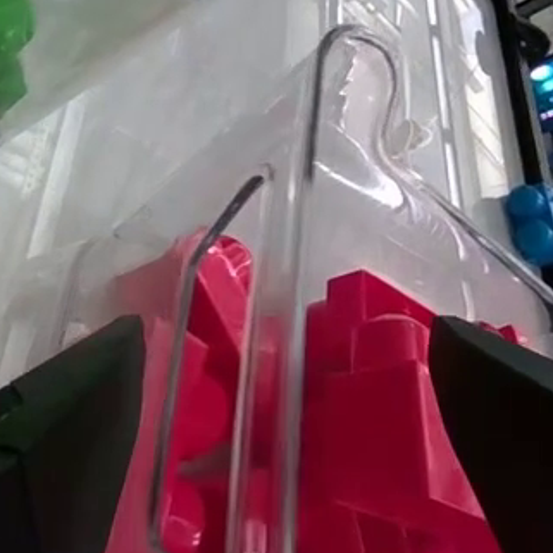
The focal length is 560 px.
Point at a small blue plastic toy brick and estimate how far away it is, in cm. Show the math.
Location: (533, 205)
Endpoints: (528, 184), (549, 262)
Size in the image = sqrt((549 - 528)^2 + (262 - 184)^2) = 81 px
True size ≈ 7.0 cm
Depth = focal length * true size / size in the image = 560 * 7.0 / 81 = 48.4 cm
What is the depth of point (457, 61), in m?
0.523
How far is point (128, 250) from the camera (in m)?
0.200
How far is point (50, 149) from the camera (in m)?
0.191
